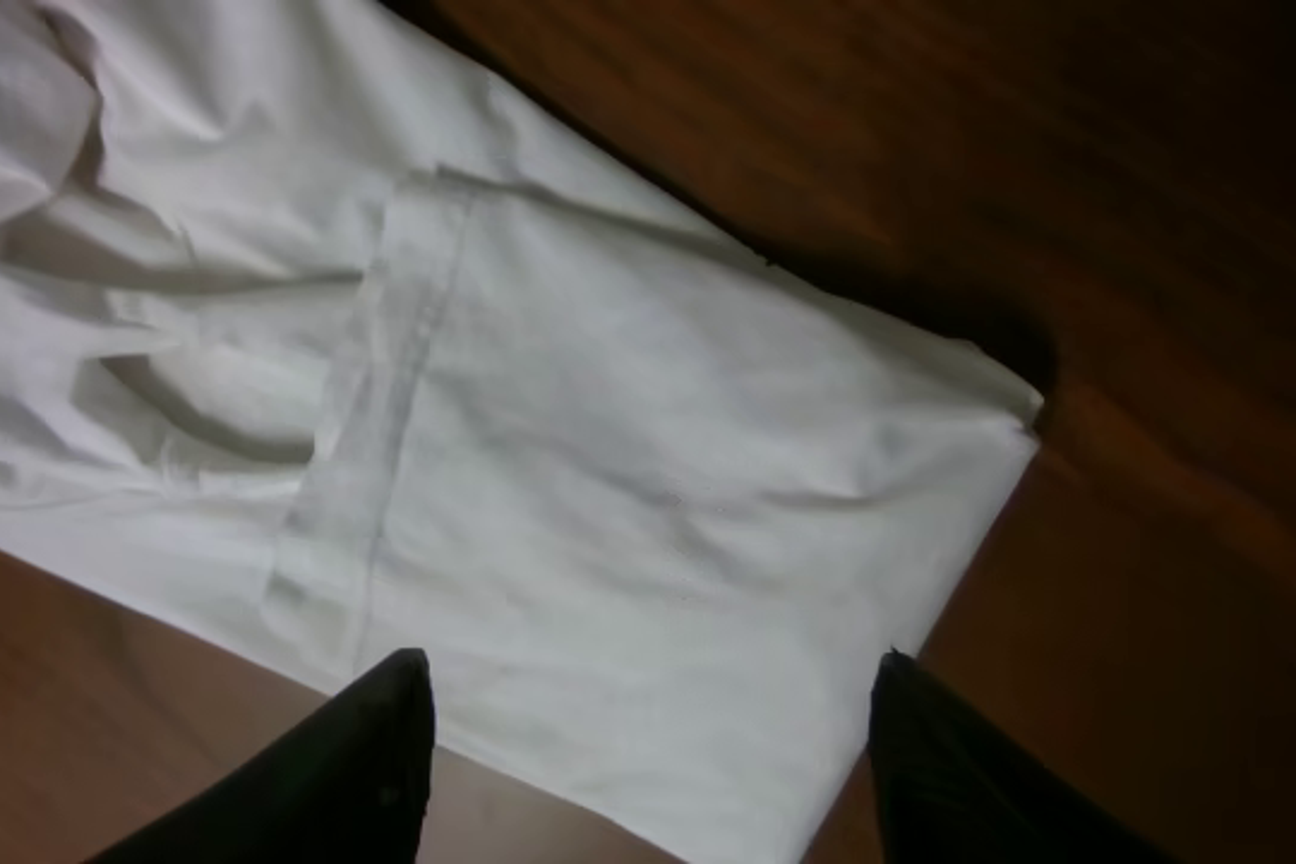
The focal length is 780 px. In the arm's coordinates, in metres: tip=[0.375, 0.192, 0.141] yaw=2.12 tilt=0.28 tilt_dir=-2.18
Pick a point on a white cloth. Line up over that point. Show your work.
White cloth: at (354, 382)
Spot straight below the gripper: (712, 461)
Offset right in the image ≈ -0.115 m
Offset up in the image ≈ 0.022 m
Image right, in the arm's axes = (cos(yaw), sin(yaw)) = (cos(2.12), sin(2.12)) = (-0.522, 0.853)
Image up, in the arm's axes = (-sin(yaw), cos(yaw)) = (-0.853, -0.522)
Move = offset right × image right + offset up × image up = -0.115 × (-0.522, 0.853) + 0.022 × (-0.853, -0.522) = (0.041, -0.110) m
New position = tip + move = (0.375, 0.192) + (0.041, -0.110) = (0.416, 0.082) m
Length of the move = √(0.041² + (-0.110)²) = 0.117 m
Lined up before moving (within 0.02 m)? 0.117 ≥ 0.02, so no
